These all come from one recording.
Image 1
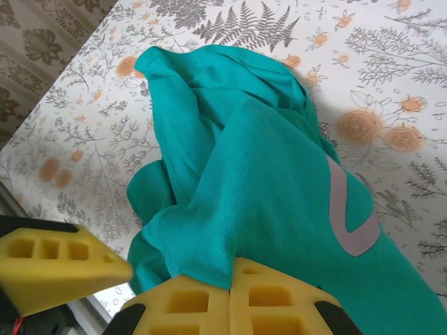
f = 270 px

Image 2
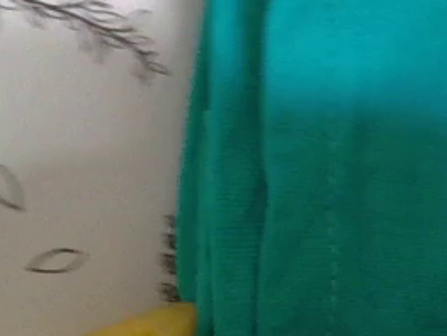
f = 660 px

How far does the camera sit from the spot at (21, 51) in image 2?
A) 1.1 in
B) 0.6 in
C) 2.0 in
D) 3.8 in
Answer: D)
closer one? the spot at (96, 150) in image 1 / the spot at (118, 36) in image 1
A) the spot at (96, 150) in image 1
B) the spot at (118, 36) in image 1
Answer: A)
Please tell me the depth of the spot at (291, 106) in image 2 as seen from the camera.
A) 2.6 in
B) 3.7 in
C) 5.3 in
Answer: B)
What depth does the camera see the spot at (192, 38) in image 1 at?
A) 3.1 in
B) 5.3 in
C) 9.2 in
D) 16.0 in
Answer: D)
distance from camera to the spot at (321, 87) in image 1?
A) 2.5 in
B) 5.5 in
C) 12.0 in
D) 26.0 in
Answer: C)
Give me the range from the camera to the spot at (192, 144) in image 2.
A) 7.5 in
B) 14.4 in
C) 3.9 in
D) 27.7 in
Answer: C)
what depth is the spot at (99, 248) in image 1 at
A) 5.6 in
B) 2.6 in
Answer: A)
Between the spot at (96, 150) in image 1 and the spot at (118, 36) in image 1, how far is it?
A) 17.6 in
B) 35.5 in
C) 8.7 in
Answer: C)
